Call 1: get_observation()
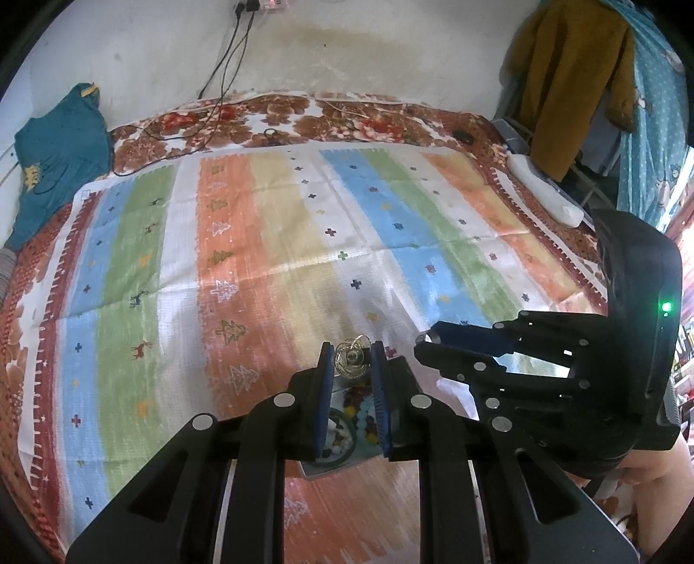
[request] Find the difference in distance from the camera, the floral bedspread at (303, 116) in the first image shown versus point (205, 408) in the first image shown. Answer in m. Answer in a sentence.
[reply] My estimate is 0.480m.
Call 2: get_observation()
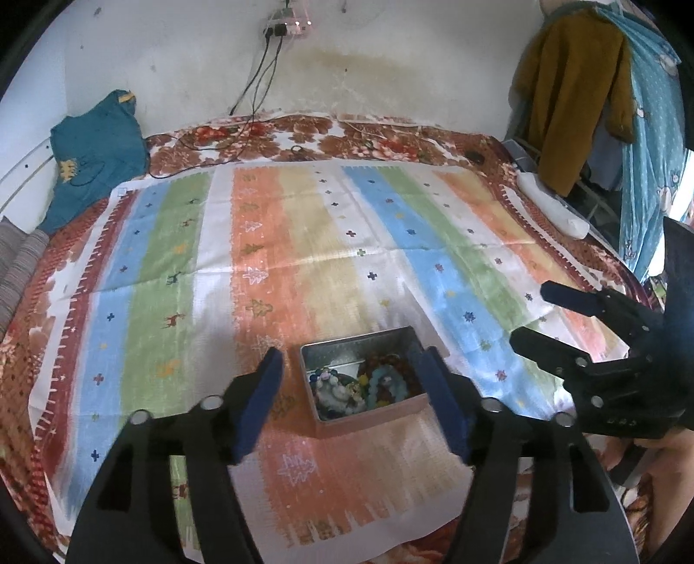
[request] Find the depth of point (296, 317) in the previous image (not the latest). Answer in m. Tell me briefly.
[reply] Approximately 0.352m.
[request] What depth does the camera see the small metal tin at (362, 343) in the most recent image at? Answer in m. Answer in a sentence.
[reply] I'd say 0.312m.
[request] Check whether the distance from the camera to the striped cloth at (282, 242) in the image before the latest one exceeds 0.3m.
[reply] Yes
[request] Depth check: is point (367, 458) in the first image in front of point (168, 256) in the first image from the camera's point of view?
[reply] Yes
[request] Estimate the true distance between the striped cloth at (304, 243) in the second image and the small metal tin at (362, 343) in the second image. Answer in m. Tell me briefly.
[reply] Looks like 0.248m.
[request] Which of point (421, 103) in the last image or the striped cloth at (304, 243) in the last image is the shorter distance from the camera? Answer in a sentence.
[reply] The striped cloth at (304, 243) in the last image is nearer the lens.
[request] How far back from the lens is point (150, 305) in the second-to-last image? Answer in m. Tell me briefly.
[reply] 0.305m, roughly.
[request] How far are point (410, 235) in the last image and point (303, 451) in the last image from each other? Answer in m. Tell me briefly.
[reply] Around 0.457m.
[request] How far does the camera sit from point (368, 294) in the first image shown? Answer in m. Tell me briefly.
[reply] Roughly 0.394m.
